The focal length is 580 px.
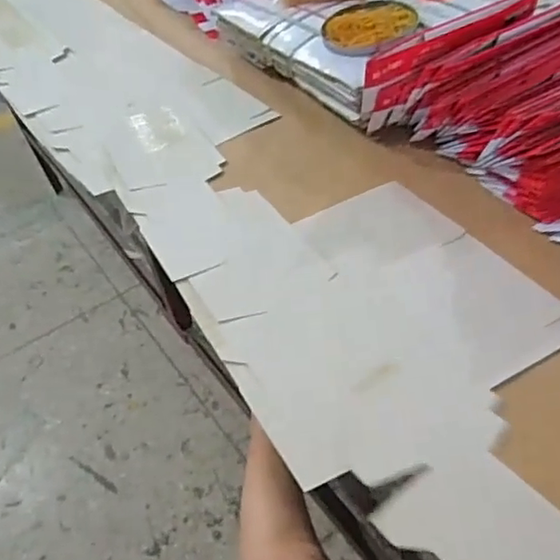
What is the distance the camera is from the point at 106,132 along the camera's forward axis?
1087 mm

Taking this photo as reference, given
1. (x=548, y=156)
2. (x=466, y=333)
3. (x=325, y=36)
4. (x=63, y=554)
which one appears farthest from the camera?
(x=63, y=554)

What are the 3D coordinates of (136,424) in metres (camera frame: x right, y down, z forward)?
(-0.354, 0.358, 1.428)

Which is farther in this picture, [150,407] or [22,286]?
[22,286]

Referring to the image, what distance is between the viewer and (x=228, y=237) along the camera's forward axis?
840mm

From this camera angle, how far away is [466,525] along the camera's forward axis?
0.51 meters

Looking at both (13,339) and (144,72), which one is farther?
(13,339)

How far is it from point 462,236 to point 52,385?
121.0cm

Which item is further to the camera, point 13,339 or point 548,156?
point 13,339

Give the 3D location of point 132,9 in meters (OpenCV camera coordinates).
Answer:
(-0.389, -0.713, 1.569)

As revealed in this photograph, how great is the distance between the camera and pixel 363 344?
26.75 inches

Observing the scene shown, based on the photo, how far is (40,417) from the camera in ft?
4.91

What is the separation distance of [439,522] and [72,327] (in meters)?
1.42

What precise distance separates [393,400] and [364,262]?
8.16 inches

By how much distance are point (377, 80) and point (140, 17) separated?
0.91 m

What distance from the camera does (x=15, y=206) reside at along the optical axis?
215.0cm

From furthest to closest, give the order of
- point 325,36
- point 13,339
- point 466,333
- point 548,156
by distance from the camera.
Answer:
point 13,339
point 325,36
point 548,156
point 466,333

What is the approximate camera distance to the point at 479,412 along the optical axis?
1.932 ft

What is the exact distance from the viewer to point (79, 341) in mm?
1672

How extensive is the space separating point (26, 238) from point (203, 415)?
102.4 centimetres

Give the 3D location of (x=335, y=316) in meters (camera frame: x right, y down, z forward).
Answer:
(0.068, 0.046, 0.712)

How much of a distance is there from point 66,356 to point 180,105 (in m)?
0.85

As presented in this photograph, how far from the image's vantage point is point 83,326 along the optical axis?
1.71 meters
